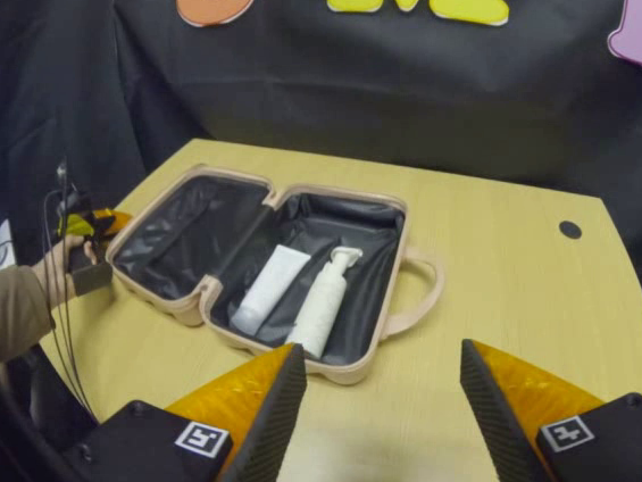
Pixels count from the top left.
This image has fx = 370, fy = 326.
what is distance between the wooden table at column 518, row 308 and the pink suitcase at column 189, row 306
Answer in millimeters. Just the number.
472
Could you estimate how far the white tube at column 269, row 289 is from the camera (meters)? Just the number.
0.530
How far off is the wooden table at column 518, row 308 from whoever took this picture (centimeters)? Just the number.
46.8
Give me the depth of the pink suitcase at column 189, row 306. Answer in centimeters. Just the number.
48.0
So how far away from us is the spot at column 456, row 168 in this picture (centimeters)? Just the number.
72.5
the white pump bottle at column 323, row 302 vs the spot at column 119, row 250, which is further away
spot at column 119, row 250
